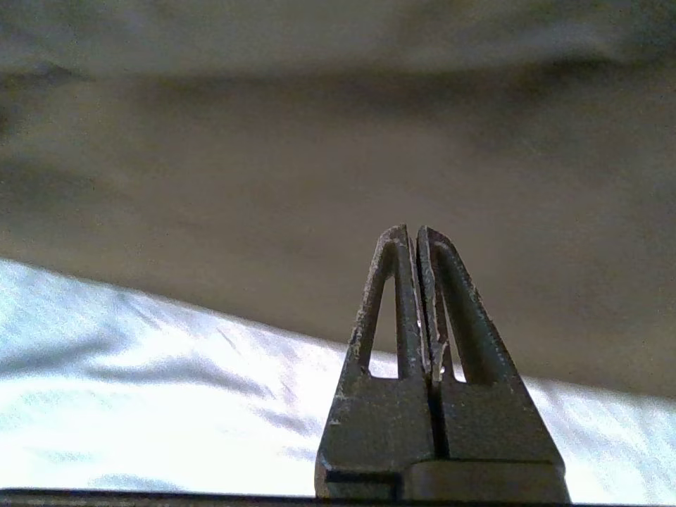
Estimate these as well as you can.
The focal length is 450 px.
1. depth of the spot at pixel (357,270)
211 millimeters or so.
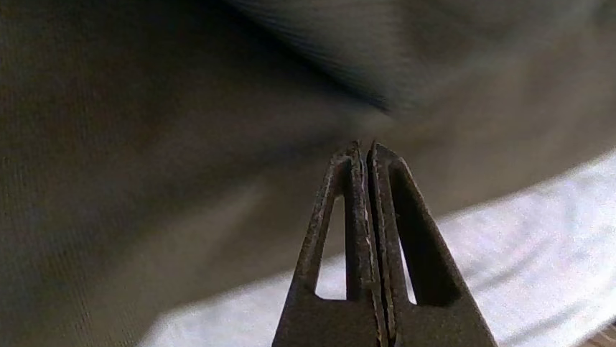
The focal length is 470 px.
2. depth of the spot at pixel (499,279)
338 millimeters or so.
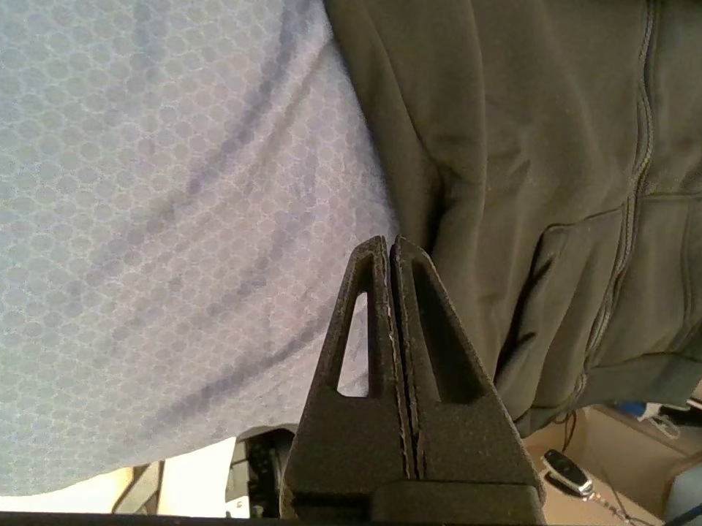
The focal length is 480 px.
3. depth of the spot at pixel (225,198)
204 millimeters or so.
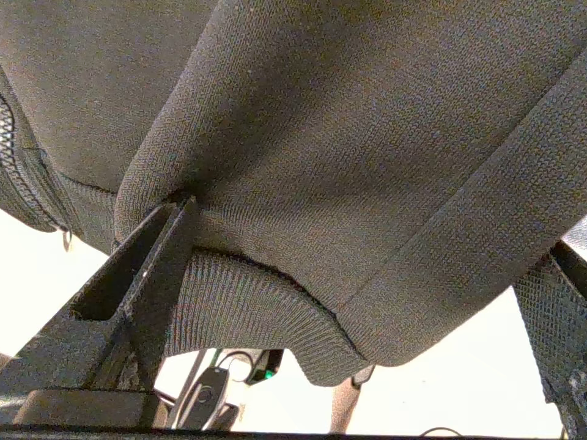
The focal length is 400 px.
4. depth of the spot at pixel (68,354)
70 millimeters or so.
